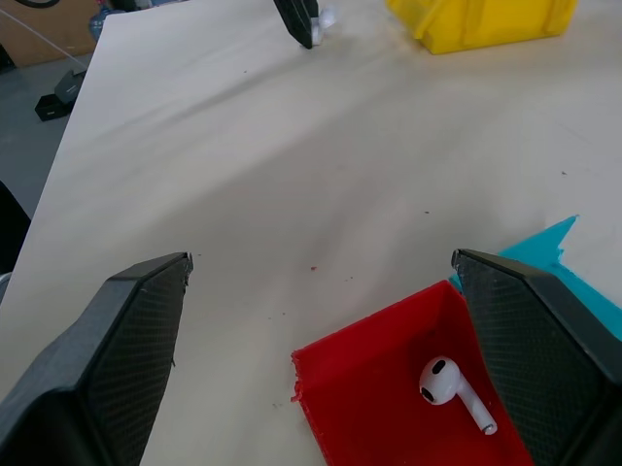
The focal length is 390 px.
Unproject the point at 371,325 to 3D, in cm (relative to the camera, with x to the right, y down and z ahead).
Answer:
(2.6, 3.8, 15.8)

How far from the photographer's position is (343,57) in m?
0.425

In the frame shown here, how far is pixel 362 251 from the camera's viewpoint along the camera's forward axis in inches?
9.12

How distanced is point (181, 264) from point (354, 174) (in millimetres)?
202

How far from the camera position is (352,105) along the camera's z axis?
0.352m

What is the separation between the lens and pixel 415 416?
0.536ft

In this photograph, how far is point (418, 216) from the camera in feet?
0.800

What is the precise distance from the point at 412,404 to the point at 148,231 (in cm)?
20.5

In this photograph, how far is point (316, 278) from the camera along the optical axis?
22.3 centimetres

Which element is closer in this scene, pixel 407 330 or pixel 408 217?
pixel 407 330

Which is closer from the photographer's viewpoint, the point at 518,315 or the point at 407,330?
the point at 518,315

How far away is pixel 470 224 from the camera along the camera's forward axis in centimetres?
23.3

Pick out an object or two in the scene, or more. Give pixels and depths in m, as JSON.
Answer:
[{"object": "earbuds", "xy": [452, 389], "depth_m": 0.154}]

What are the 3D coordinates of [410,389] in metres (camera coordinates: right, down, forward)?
(0.046, 0.070, 0.171)

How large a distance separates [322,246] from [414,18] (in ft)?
0.932

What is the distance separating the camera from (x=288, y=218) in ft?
0.854

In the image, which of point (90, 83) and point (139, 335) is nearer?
point (139, 335)

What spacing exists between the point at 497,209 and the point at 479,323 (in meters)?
0.170
